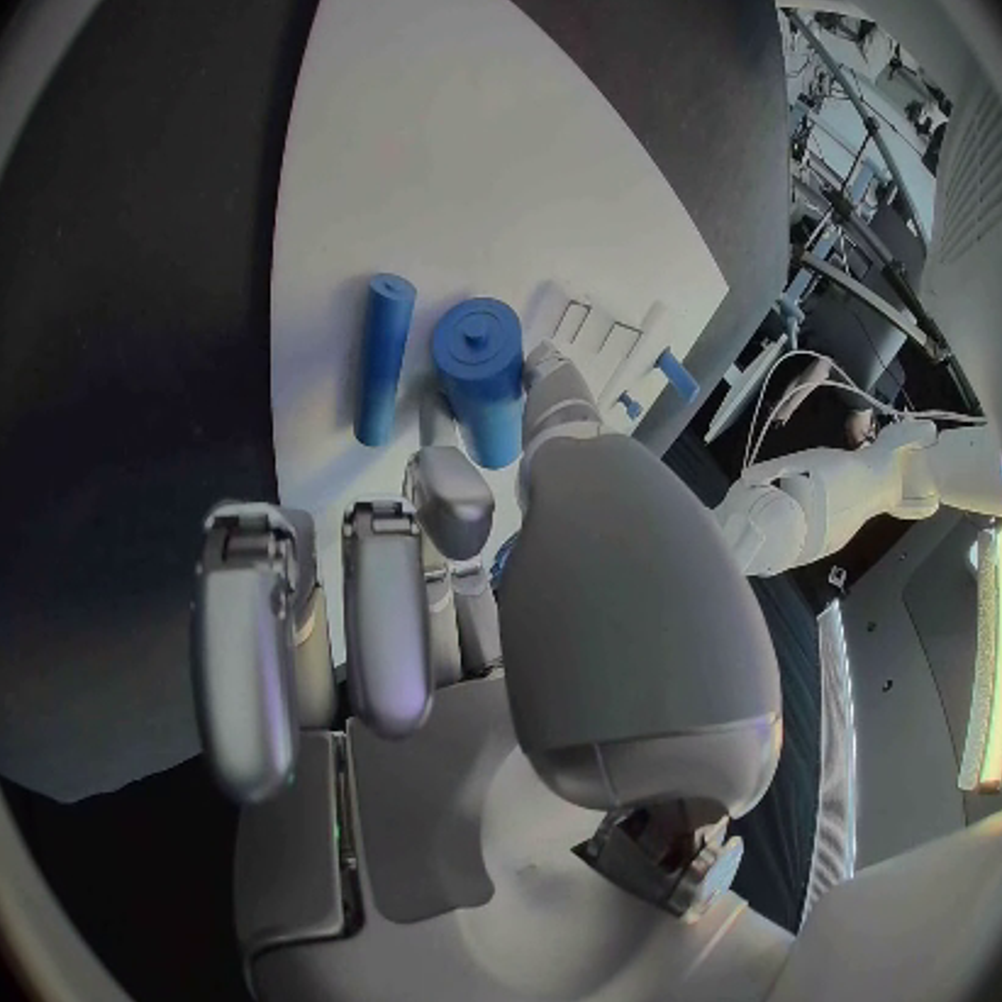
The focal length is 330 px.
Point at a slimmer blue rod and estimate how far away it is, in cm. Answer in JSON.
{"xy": [381, 354], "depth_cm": 9.4}
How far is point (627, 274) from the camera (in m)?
0.168
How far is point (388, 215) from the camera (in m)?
0.080
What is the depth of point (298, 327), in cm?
8.4
